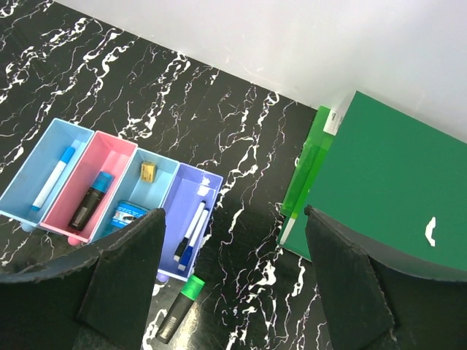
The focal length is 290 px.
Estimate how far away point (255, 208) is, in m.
0.522
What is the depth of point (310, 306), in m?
0.475
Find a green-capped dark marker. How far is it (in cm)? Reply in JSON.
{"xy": [192, 288], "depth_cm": 45.1}
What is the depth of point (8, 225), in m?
0.469
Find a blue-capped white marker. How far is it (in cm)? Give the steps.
Pixel: (68, 152)
Edges: (34, 210), (71, 147)
Apparent span = √((71 − 34)² + (210 − 147)²) = 73 px
Physical span ≈ 12.3 cm
Distance from the camera = focal length × physical span ÷ apparent span = 290 × 12.3 ÷ 73 = 48.9 cm
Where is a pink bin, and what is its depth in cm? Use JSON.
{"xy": [109, 153], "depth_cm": 52.4}
